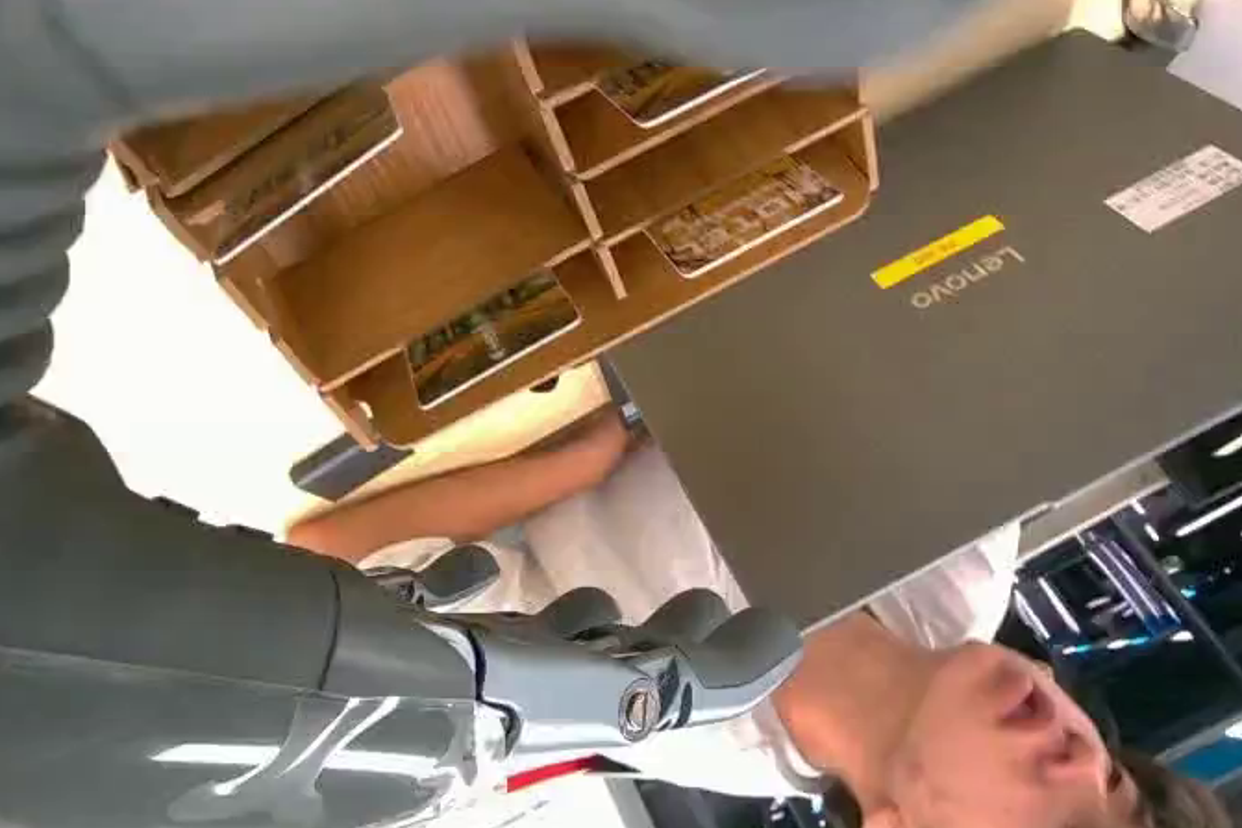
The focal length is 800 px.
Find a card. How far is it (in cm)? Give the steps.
Location: (526, 317)
Opposite edges: (414, 379), (565, 293)
Size in the image = √((565 − 414)² + (379 − 293)²) = 174 px
Physical size ≈ 5.2 cm
Depth = focal length × physical size / size in the image = 800 × 5.2 / 174 = 23.9 cm
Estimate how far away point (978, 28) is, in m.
0.44
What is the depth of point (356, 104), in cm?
20.4
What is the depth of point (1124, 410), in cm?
33.8
